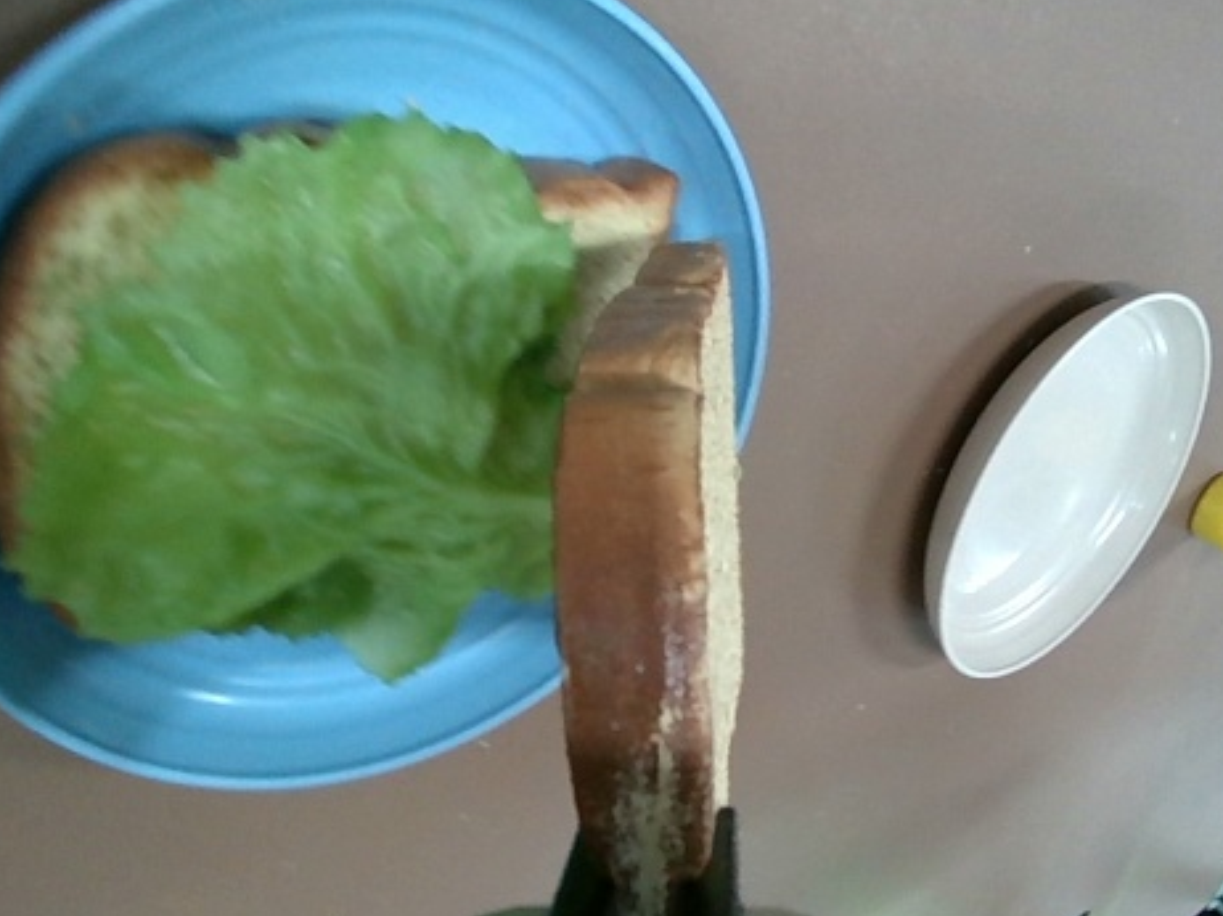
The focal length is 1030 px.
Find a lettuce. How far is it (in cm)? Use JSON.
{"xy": [297, 438], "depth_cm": 19.4}
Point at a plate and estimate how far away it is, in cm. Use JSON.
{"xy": [1068, 467], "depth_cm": 50.3}
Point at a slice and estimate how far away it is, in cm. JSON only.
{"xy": [644, 485], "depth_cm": 11.7}
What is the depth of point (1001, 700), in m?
0.600
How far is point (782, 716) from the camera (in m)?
0.443
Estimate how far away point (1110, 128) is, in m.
0.404
